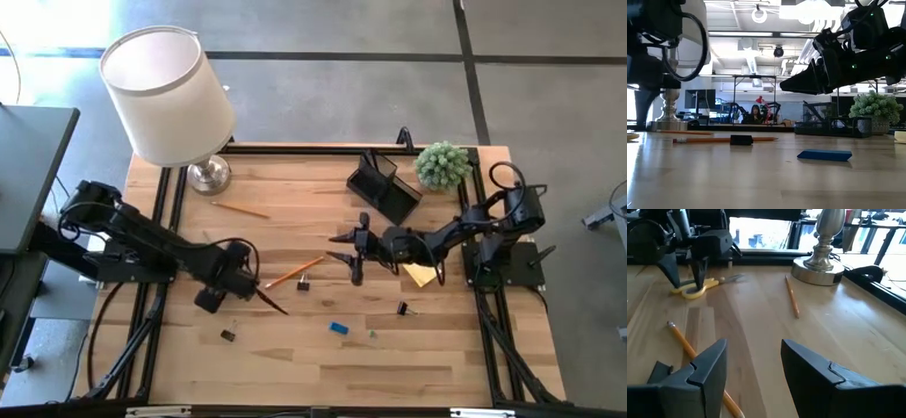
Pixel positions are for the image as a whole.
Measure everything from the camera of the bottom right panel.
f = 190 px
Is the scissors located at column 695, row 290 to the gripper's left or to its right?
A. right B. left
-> B. left
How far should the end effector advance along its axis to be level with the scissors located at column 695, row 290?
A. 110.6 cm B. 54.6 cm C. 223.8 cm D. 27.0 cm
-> D. 27.0 cm
